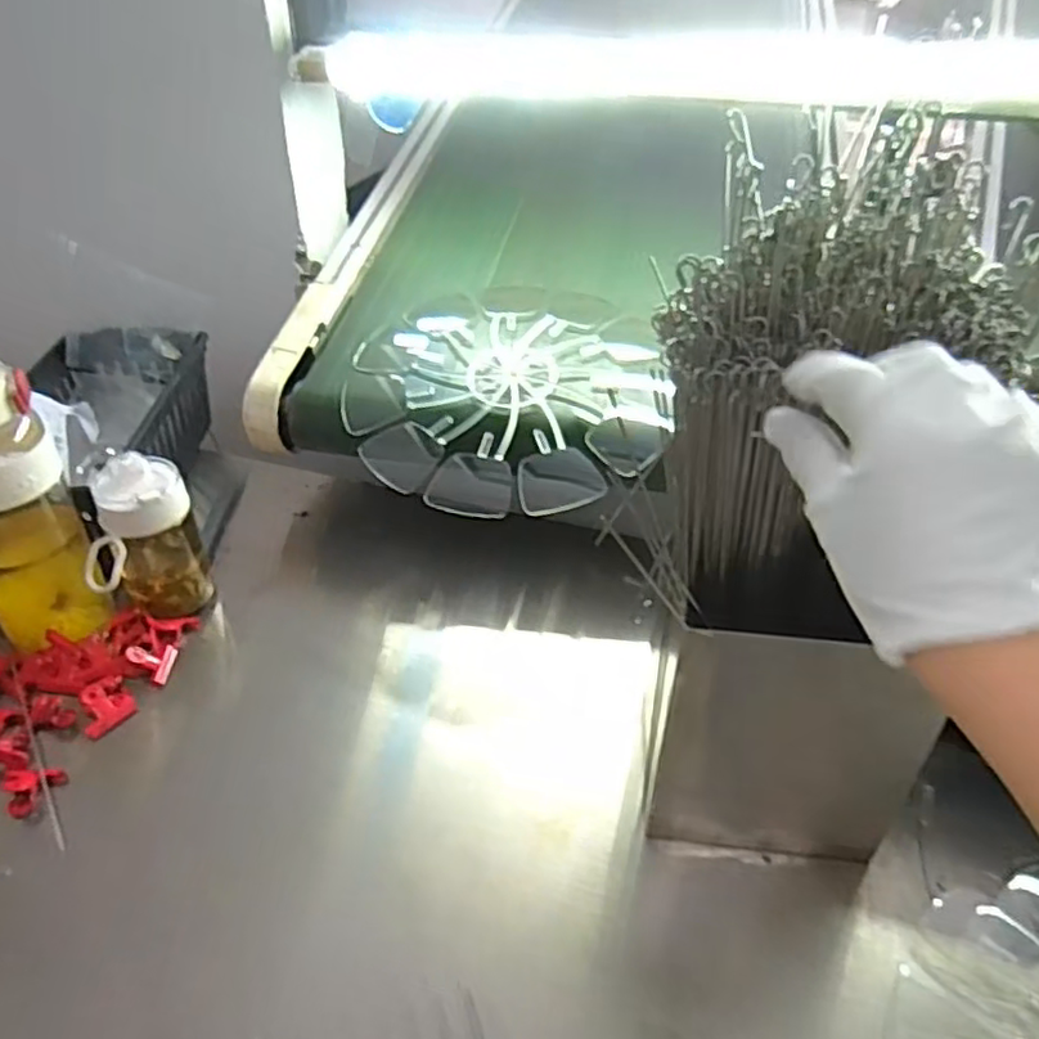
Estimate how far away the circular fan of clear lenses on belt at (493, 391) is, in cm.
75.7
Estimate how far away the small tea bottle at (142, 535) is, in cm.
67.6
